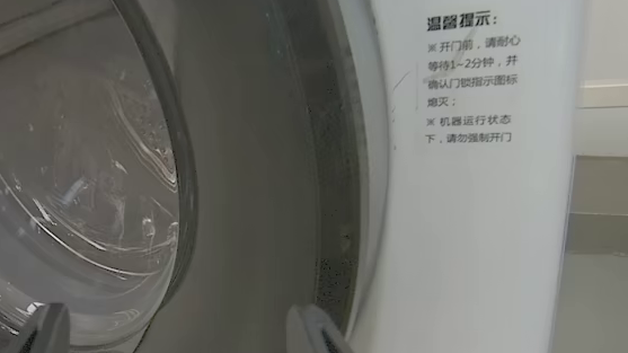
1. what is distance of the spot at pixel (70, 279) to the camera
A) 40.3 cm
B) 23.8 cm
A) 40.3 cm
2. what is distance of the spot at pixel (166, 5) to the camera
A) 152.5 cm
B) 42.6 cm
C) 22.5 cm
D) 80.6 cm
C) 22.5 cm
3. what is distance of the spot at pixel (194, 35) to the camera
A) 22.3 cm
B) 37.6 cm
A) 22.3 cm
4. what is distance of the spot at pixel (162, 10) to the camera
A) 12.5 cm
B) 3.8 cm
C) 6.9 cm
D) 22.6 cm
D) 22.6 cm
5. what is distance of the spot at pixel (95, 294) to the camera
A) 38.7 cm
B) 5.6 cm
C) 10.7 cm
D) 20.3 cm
A) 38.7 cm
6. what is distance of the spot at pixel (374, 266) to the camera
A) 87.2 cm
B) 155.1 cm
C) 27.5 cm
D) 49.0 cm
C) 27.5 cm
